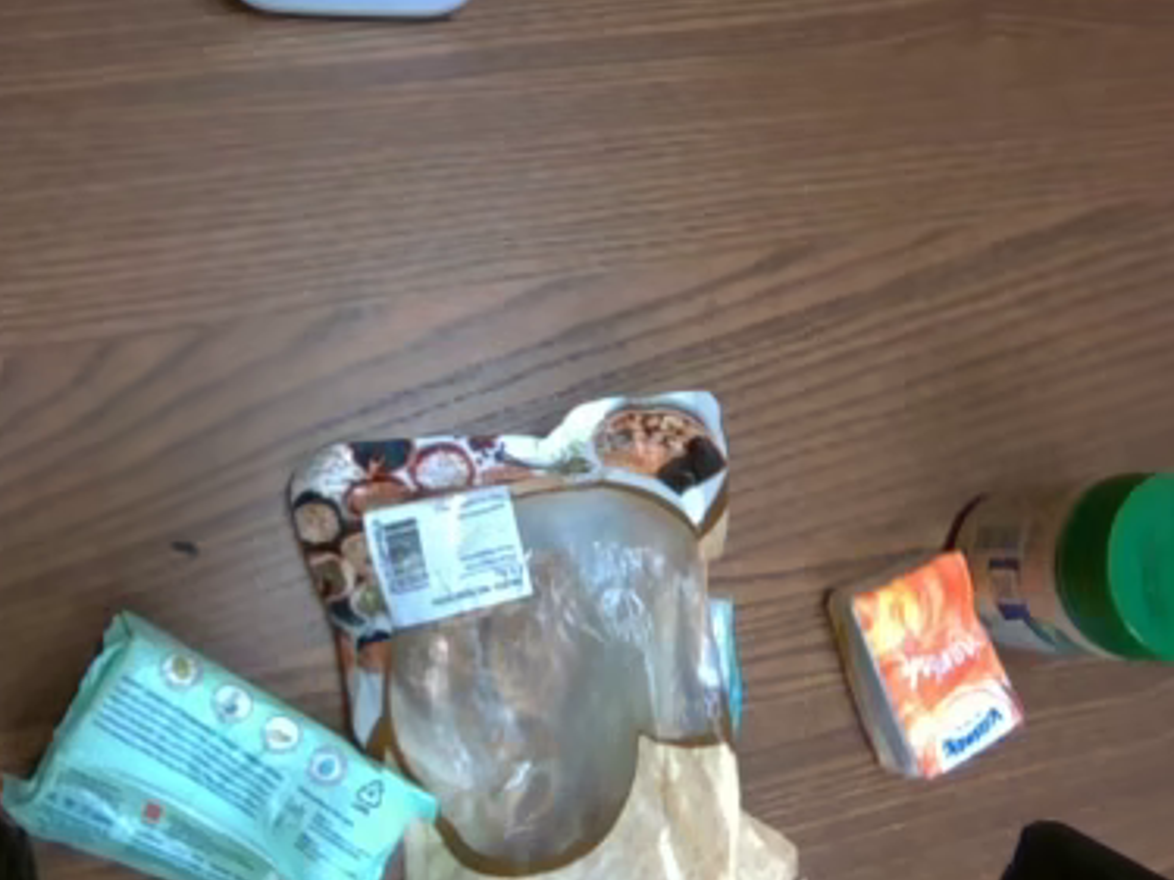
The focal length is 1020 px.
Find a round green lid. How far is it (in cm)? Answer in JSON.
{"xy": [1163, 546], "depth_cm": 34.3}
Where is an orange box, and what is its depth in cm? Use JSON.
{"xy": [931, 690], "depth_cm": 38.2}
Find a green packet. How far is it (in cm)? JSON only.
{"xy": [195, 784], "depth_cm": 32.0}
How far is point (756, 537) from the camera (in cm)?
40.0
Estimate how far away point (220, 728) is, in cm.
32.4
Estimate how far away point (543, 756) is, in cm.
34.2
